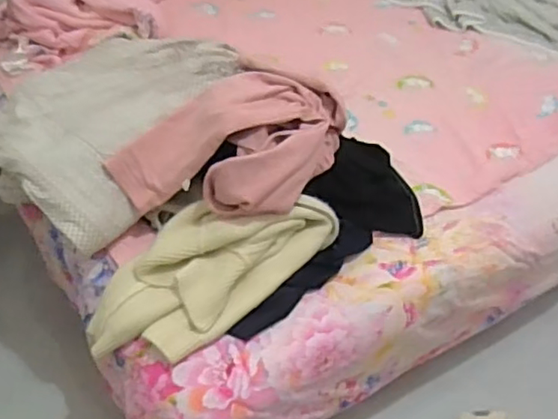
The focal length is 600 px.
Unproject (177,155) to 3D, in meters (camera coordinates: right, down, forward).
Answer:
(-0.184, -0.097, 1.071)

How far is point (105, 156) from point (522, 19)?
1.240 metres

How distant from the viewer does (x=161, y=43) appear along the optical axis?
134.8 centimetres

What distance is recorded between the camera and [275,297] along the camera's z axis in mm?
1034

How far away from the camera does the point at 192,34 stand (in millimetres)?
1559

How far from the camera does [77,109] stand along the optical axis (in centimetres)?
111.9

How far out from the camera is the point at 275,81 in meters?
1.068

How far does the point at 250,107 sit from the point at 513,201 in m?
0.617

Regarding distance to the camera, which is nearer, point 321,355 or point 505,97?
point 321,355

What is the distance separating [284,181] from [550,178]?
2.270 ft

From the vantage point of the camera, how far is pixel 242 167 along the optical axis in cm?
95.2

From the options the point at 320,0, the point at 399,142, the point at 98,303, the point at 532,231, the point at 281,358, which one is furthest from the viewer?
the point at 320,0

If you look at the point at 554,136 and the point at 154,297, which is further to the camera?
the point at 554,136

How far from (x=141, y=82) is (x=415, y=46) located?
82.3 centimetres

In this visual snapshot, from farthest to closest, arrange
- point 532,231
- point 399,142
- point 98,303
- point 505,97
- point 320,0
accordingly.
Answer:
point 320,0
point 505,97
point 399,142
point 532,231
point 98,303

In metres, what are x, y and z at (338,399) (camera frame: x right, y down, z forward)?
(0.115, 0.368, 1.173)

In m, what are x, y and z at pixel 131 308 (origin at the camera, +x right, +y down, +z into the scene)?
(-0.252, 0.169, 1.009)

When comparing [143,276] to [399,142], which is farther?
[399,142]

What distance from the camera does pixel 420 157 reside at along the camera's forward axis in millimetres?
1337

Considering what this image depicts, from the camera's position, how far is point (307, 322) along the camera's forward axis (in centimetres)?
102.9

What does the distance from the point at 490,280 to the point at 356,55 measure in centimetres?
71.3

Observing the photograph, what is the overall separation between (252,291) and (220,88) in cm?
35.8

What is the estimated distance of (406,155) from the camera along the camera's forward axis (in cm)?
133.6
